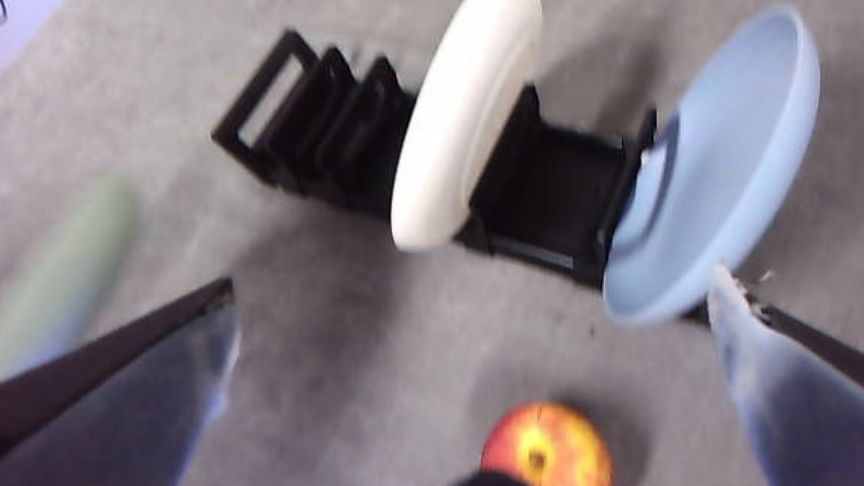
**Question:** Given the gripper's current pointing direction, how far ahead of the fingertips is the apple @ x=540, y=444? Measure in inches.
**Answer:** 7.0

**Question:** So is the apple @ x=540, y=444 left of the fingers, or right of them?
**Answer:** right

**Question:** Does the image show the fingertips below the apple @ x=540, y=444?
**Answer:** no

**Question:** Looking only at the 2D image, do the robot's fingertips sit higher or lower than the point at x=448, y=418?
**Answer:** higher

